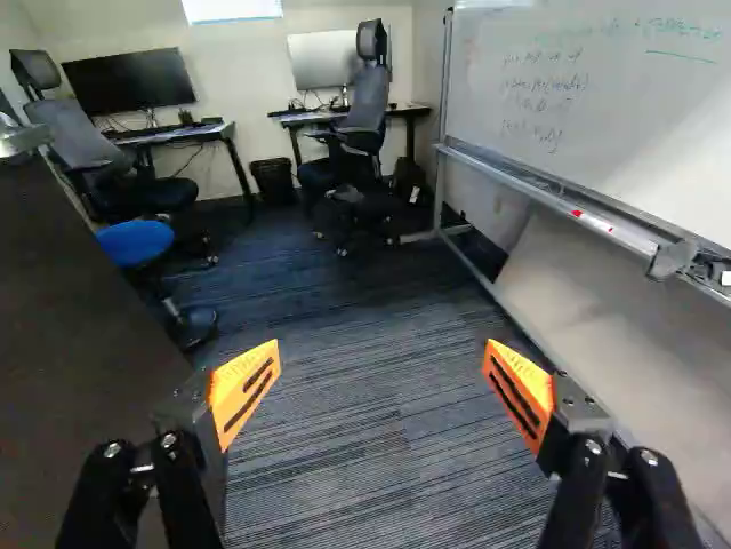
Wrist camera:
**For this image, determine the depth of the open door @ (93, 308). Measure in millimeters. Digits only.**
541

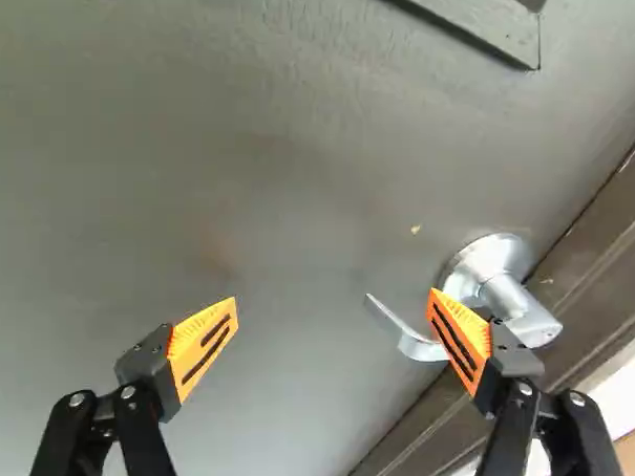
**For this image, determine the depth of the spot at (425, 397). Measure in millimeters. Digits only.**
351

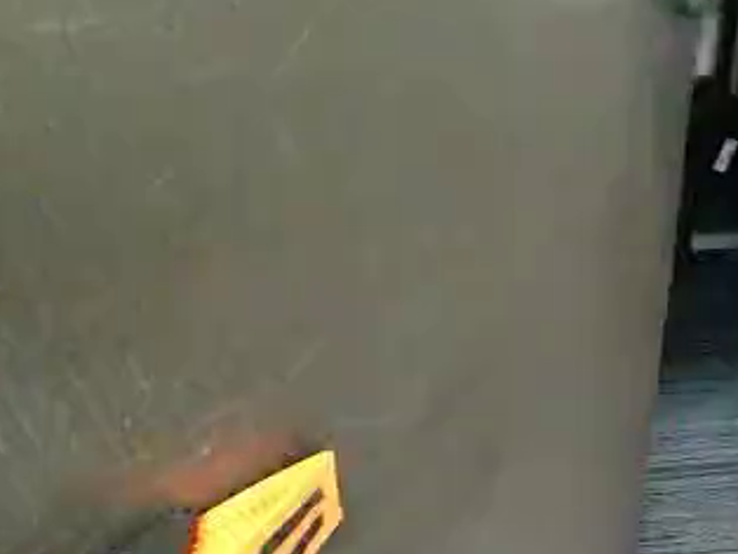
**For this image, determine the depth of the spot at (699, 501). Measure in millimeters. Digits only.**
1024

